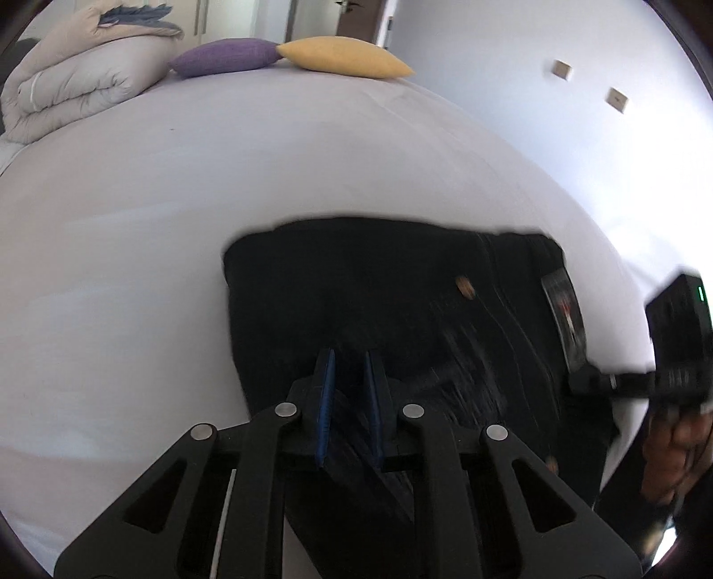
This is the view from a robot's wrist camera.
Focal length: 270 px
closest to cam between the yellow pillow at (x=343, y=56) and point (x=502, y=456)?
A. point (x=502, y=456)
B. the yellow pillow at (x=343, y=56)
A
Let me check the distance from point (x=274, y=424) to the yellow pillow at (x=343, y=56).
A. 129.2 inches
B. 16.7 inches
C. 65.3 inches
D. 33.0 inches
D
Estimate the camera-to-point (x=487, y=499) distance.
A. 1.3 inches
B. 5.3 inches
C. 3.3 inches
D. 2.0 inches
D
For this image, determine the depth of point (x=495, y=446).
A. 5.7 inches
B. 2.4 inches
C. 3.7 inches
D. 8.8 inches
B
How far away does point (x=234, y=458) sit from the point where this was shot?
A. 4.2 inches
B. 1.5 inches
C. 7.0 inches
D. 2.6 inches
D
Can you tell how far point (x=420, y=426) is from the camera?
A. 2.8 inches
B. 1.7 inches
A
